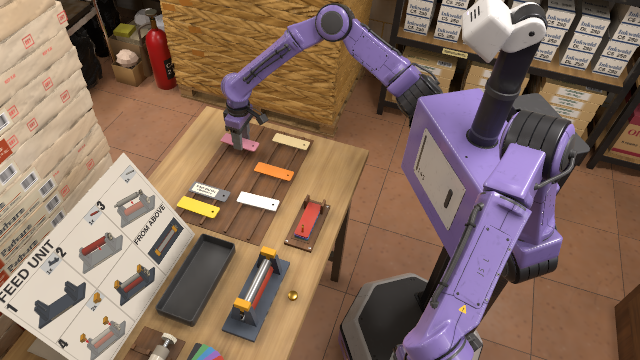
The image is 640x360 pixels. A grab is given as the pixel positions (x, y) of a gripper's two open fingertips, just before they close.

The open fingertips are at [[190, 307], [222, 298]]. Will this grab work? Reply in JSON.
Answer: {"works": false, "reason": "off_balance"}

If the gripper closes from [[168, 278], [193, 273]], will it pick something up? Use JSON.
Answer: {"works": true}

